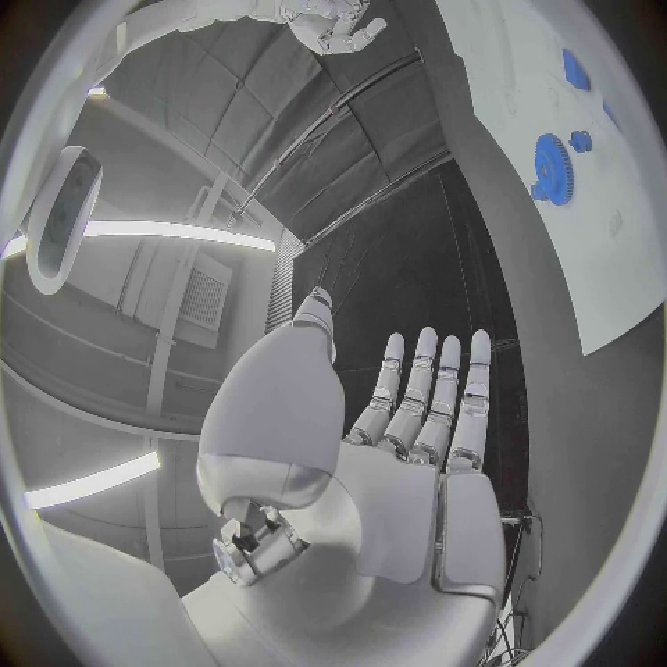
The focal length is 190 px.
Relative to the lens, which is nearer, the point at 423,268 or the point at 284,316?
the point at 423,268

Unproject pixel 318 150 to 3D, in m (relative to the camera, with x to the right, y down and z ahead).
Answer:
(-0.110, -0.878, 0.919)

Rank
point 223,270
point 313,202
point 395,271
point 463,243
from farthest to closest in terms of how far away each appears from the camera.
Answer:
point 223,270, point 313,202, point 395,271, point 463,243

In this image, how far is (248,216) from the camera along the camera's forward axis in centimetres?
243.7

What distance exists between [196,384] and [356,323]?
179.8cm

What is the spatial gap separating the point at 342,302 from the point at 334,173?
2.224ft

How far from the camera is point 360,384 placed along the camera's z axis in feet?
2.862

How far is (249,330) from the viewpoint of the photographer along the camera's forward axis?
2158 mm

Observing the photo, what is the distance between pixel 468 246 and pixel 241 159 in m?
1.351

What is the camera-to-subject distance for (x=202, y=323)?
68.01 inches

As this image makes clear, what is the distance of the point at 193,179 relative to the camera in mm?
1865

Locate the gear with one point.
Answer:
(555, 167)

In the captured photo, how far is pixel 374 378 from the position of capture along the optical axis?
835 millimetres

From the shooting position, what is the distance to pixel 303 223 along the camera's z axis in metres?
1.353

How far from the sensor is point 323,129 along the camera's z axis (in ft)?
2.687

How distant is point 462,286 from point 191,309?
2.281 metres

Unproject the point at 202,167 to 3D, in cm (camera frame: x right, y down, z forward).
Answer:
(-197.3, -195.8, 191.7)

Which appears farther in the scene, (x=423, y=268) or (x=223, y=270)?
(x=223, y=270)
